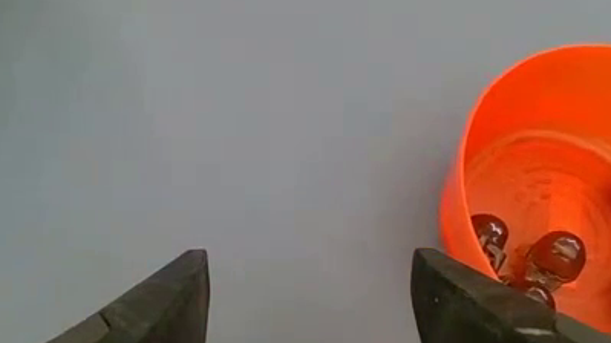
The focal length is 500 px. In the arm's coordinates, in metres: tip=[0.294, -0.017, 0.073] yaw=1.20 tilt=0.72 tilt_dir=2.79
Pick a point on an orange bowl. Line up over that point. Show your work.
Orange bowl: at (594, 109)
Going straight down, the gripper lands at: (299, 317)
Error right in the picture ≈ 0.121 m
Error up in the picture ≈ 0.079 m
Picture right, in the arm's axes = (cos(yaw), sin(yaw)) = (cos(1.20), sin(1.20)) = (0.362, 0.932)
Picture up, in the arm's axes = (-sin(yaw), cos(yaw)) = (-0.932, 0.362)
Move = error right × picture right + error up × picture up = 0.121 × (0.362, 0.932) + 0.079 × (-0.932, 0.362) = (-0.030, 0.141) m
Target = tip + move = (0.294, -0.017) + (-0.030, 0.141) = (0.264, 0.124) m
Length of the move = √((-0.030)² + 0.141²) = 0.144 m
Lined up before moving (within 0.02 m)? 0.144 ≥ 0.02, so no
